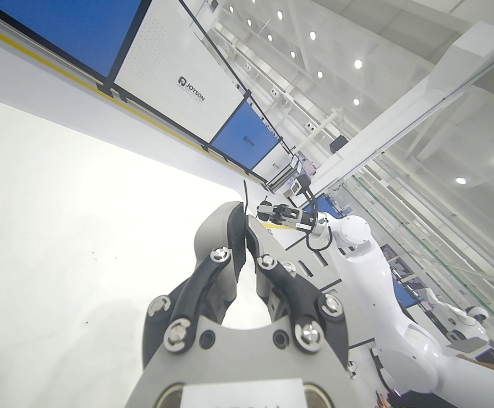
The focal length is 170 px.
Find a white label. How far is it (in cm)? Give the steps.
Pixel: (273, 393)
Edge pixels: (182, 393), (303, 393)
Apparent span = 303 - 182 = 121 px
Physical span: about 3.5 cm
Distance from the camera = focal length * physical span / apparent span = 170 * 3.5 / 121 = 4.9 cm
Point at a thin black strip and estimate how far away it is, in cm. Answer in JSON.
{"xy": [72, 60], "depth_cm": 145.6}
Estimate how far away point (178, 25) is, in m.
1.50
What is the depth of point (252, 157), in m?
2.98
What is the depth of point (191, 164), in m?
2.00
